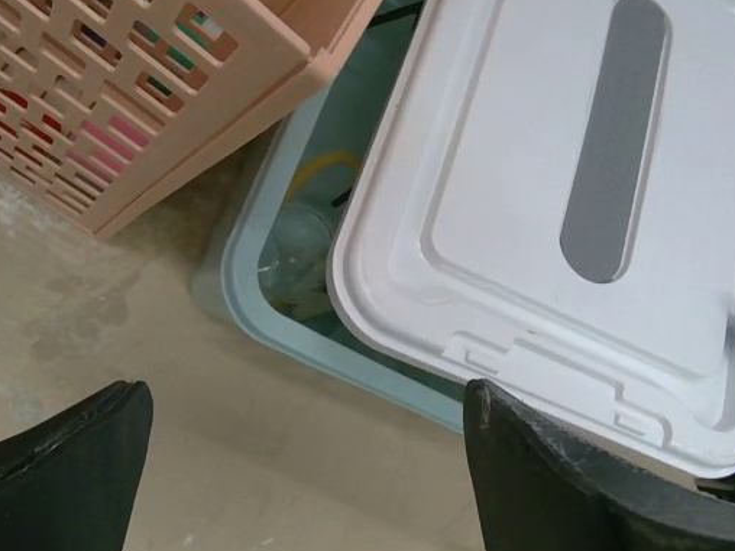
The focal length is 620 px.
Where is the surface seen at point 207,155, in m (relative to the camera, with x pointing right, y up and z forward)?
(-0.050, 0.037, 0.193)

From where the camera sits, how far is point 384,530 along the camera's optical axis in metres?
0.453

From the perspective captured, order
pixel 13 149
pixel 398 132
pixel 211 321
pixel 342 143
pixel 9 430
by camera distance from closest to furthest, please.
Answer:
pixel 398 132 → pixel 13 149 → pixel 9 430 → pixel 211 321 → pixel 342 143

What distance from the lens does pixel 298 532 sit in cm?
41.6

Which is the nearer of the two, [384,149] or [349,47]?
[349,47]

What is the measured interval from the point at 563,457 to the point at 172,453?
1.074 ft

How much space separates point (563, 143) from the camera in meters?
0.288

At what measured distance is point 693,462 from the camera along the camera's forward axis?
0.900ft

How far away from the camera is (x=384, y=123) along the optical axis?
0.878 feet

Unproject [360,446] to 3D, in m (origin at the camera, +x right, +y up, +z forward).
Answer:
(-0.005, -0.124, 0.448)

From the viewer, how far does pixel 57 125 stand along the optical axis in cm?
24.0

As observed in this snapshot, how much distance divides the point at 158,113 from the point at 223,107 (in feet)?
0.108

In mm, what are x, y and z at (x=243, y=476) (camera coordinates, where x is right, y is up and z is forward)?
(-81, -131, 399)

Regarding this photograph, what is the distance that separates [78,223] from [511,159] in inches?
9.52

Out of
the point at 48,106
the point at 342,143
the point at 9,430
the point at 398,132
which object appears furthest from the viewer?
the point at 342,143

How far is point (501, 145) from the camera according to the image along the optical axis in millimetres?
276

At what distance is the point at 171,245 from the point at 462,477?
0.291 meters

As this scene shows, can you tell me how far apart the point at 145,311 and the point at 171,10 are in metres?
0.264

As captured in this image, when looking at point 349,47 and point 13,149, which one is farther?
point 13,149

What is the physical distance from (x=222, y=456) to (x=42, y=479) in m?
0.317

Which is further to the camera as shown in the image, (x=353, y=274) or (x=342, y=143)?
(x=342, y=143)

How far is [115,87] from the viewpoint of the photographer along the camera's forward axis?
0.188 meters

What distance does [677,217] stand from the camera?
0.301 metres
